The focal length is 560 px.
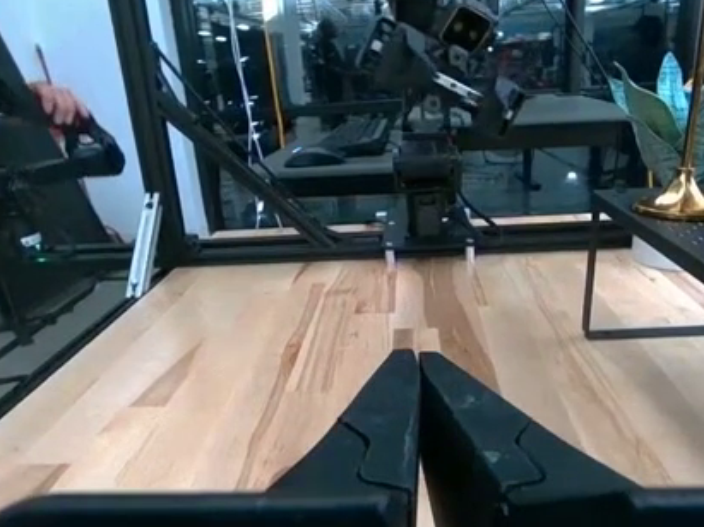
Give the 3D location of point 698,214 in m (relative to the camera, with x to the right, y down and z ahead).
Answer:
(0.232, -0.033, 0.362)

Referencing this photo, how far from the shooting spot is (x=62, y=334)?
2.010ft

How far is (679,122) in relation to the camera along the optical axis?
24.20 inches

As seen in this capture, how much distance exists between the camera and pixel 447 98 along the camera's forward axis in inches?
22.85

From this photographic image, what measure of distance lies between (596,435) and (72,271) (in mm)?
748

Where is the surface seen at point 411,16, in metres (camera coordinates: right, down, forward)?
(0.066, -0.268, 0.605)

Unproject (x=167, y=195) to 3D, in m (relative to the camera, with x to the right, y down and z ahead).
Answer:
(-0.251, -0.092, 0.769)

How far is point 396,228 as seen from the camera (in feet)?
2.609

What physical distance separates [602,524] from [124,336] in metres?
0.615

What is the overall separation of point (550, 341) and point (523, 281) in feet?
0.498

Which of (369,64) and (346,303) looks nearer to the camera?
(369,64)

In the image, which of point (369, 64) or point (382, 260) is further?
point (382, 260)

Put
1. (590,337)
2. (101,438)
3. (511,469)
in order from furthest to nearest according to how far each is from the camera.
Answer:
(590,337)
(101,438)
(511,469)

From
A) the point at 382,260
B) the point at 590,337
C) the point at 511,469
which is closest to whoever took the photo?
the point at 511,469

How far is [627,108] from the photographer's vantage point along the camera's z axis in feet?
2.088

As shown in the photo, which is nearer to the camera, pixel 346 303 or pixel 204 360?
pixel 204 360

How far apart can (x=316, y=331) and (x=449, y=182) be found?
0.291 meters

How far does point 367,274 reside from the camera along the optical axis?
2.330ft

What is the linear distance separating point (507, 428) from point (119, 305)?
2.257 ft

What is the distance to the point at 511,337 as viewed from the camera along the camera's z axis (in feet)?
1.698

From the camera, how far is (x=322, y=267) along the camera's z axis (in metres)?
0.754

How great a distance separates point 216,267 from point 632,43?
3066 millimetres

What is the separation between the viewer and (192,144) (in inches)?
30.99
